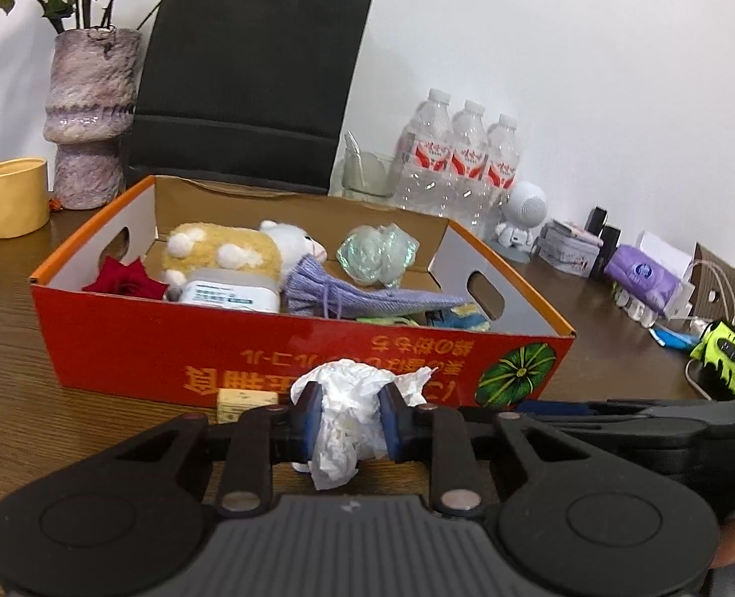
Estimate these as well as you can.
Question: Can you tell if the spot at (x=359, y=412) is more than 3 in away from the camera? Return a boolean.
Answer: true

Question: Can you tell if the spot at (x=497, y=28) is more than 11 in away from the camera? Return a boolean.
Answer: true

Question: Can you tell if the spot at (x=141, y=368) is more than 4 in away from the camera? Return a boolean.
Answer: true

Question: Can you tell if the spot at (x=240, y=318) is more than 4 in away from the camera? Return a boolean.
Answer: true

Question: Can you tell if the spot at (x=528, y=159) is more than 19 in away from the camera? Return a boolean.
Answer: true

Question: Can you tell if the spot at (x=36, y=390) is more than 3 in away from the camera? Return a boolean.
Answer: true

